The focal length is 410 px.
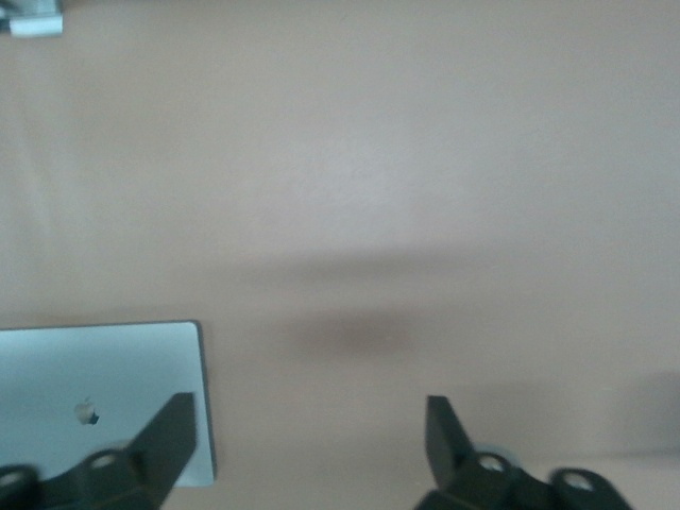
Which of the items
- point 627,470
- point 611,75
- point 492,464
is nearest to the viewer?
point 492,464

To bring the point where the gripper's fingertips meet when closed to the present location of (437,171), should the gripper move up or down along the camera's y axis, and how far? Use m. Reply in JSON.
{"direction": "up", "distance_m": 0.157}

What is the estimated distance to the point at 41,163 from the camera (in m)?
0.486

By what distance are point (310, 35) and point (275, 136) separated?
0.118m

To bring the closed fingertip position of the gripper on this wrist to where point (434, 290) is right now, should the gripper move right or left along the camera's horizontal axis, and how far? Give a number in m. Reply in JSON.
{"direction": "right", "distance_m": 0.118}

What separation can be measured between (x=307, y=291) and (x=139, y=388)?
0.240 metres

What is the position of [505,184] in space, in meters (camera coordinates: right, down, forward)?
(0.186, -0.083, 0.468)

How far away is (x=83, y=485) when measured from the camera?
9.8 centimetres

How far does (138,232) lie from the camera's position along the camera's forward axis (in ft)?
1.608

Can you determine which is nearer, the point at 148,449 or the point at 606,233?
the point at 148,449

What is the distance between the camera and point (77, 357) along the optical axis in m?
0.501

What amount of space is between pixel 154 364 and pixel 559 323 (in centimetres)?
48.7

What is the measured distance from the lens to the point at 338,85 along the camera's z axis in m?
0.464

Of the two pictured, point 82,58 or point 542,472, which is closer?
point 82,58

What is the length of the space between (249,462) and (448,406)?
0.457 metres

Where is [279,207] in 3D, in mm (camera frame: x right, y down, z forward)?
(-73, -57, 481)

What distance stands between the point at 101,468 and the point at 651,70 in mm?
589

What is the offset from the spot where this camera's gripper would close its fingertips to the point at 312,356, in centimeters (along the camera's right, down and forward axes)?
(-2.5, 6.1, 33.4)

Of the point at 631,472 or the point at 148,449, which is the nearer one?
the point at 148,449

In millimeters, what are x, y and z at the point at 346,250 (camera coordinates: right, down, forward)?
(5, -8, 483)

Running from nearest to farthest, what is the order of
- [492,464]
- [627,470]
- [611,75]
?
[492,464]
[611,75]
[627,470]

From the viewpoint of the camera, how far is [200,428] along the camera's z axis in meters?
0.503

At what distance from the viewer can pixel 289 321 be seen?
494 mm

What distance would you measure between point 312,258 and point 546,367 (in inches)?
12.11

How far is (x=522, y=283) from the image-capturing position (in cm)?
47.9

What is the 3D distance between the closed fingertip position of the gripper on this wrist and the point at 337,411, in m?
0.364

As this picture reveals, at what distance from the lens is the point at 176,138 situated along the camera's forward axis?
18.77 inches
